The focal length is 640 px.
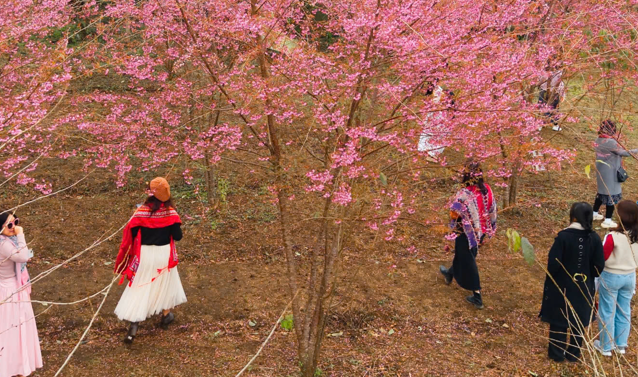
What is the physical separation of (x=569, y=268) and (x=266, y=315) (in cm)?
270

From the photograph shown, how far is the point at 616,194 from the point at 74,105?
270 inches

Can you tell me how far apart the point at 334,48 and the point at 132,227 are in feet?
8.04

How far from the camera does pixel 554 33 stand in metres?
8.27

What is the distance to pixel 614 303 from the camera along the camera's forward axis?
5.61 m

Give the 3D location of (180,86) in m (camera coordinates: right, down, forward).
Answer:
(-1.62, -1.20, 7.41)

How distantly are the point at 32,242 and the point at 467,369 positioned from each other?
4993mm

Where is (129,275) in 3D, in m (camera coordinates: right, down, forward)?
(-1.56, 0.70, 5.33)

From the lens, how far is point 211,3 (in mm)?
6183

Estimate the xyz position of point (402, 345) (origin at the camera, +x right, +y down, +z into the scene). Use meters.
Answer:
(0.72, 1.35, 5.85)

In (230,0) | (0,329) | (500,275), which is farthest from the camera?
(500,275)

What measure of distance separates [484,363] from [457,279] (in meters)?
1.27

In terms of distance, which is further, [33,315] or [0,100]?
[0,100]

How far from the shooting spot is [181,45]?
590cm

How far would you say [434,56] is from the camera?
15.8 ft

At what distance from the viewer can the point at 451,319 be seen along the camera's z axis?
6316mm

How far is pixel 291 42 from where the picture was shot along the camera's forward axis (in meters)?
6.75

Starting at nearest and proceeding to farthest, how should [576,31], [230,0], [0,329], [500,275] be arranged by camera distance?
[0,329]
[230,0]
[500,275]
[576,31]

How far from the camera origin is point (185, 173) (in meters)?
7.29

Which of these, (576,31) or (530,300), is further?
(576,31)

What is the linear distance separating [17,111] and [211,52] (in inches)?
76.1

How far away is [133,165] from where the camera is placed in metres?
9.44

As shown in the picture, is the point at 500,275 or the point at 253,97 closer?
the point at 253,97
